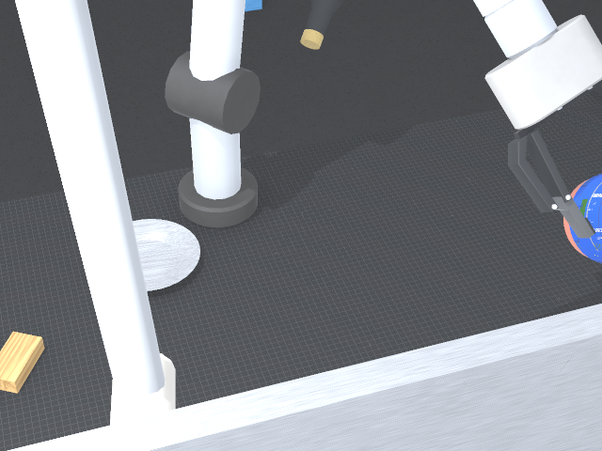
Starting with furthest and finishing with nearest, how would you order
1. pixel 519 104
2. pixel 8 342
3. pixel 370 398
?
pixel 8 342 → pixel 519 104 → pixel 370 398

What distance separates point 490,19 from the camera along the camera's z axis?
0.854m

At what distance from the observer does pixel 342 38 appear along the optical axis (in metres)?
2.989

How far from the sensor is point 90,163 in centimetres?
77.1

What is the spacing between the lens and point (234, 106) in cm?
125.8

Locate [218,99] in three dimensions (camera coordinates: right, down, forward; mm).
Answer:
(-103, -158, 1237)

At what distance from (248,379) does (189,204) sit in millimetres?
300

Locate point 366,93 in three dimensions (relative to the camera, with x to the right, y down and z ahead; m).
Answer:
(0.182, -0.369, 2.764)

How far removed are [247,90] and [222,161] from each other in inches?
4.24

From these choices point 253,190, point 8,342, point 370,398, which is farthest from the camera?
point 253,190

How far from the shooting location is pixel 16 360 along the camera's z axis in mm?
1157

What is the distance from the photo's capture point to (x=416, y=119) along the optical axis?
2669 millimetres

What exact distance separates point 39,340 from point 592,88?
696 mm

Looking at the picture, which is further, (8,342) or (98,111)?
(8,342)

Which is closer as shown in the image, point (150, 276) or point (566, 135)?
point (150, 276)

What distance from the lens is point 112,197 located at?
80.1cm

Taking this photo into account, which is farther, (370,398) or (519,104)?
(519,104)

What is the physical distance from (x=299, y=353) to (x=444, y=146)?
19.04 inches

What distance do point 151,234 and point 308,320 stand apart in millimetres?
262

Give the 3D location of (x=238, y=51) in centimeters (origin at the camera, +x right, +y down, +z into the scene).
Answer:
(-7.9, -21.9, 124.4)

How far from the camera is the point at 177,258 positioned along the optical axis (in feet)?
4.319

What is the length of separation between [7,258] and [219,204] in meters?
0.290

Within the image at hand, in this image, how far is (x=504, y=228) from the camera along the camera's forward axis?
1378 millimetres
